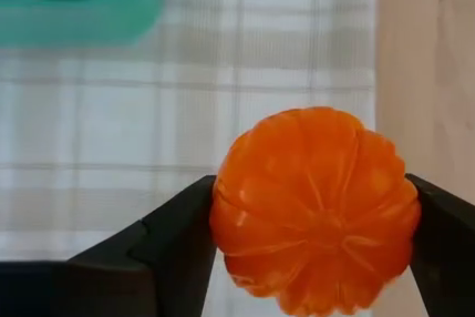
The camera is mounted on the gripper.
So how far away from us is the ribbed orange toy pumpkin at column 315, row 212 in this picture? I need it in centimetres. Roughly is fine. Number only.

8

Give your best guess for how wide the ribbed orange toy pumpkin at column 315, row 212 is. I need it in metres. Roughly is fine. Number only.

0.05

